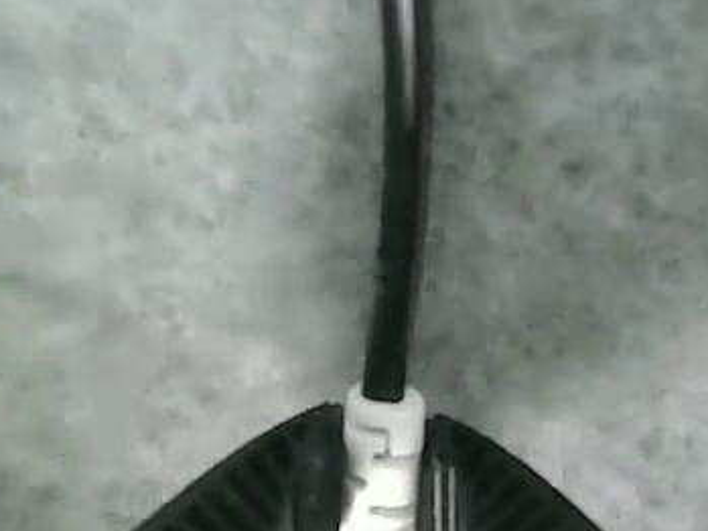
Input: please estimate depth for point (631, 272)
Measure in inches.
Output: 5 inches
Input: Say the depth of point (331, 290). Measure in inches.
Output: 5 inches
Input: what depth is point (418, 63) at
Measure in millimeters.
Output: 98 millimeters
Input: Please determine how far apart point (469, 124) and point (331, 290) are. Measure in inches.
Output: 1 inch
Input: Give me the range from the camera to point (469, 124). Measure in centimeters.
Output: 11 centimeters
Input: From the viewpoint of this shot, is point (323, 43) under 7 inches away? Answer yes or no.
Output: yes
